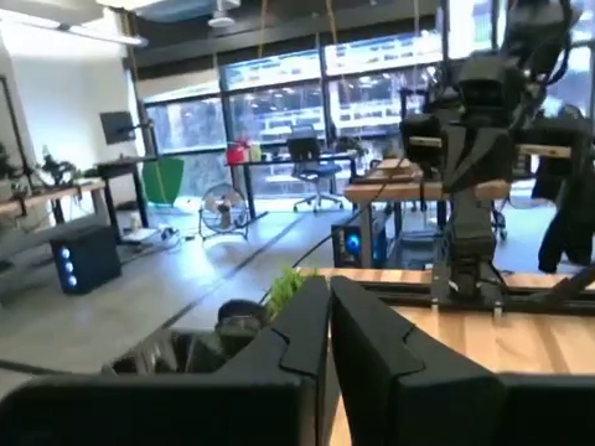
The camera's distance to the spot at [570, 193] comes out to 2.11 meters.
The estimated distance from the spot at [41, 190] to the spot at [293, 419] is 4.01 meters.
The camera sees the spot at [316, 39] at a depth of 4.81 meters.
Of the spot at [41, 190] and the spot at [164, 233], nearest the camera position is the spot at [41, 190].
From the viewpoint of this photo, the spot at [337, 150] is 4.89 meters away.
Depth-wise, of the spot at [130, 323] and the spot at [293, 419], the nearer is the spot at [293, 419].
